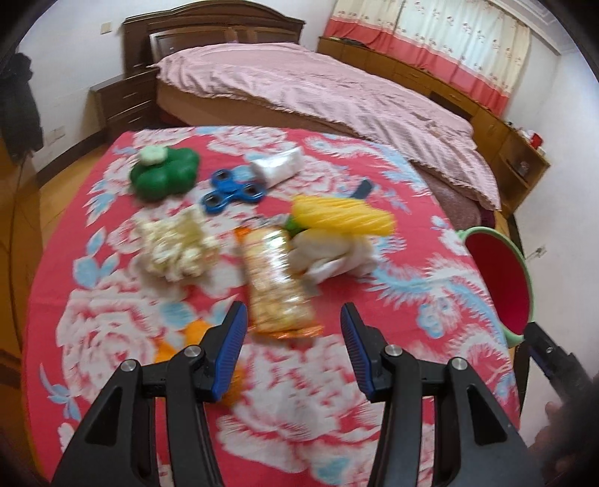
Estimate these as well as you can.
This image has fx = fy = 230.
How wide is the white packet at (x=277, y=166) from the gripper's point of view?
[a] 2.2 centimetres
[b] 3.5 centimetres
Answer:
b
